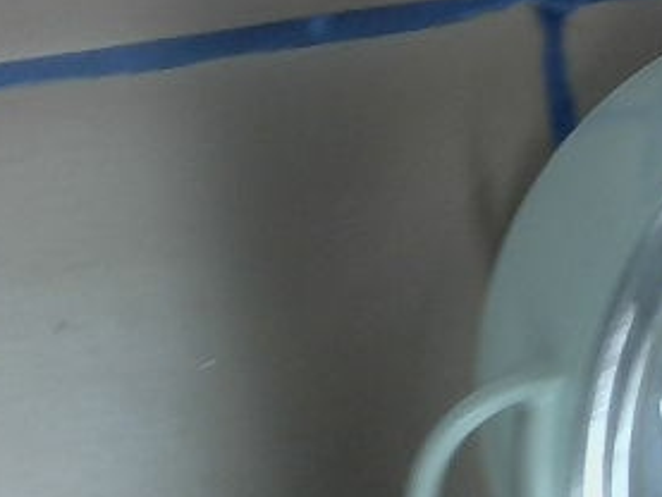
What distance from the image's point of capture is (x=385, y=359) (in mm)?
383

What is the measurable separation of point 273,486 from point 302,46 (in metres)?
0.152

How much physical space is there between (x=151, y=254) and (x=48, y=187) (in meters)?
0.041

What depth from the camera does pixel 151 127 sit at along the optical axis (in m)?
0.371

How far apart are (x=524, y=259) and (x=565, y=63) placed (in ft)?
0.260

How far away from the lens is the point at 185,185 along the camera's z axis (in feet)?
1.226

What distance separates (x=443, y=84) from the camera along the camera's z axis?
0.372 meters

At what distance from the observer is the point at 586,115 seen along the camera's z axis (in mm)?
374

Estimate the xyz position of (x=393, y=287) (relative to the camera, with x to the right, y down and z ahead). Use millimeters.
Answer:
(21, 14, 380)

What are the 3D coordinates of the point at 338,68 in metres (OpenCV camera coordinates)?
(0.002, -0.060, 0.370)

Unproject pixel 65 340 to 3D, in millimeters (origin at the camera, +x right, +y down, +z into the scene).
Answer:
(-90, 31, 380)

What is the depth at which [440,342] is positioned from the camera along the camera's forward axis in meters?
0.383

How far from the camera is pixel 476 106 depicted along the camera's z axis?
0.373 m

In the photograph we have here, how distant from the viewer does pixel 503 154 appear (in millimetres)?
375

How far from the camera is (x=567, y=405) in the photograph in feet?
0.837

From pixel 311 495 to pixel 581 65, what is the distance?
17.5 cm

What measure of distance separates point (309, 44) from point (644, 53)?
4.44 inches

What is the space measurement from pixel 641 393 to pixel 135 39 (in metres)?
0.205
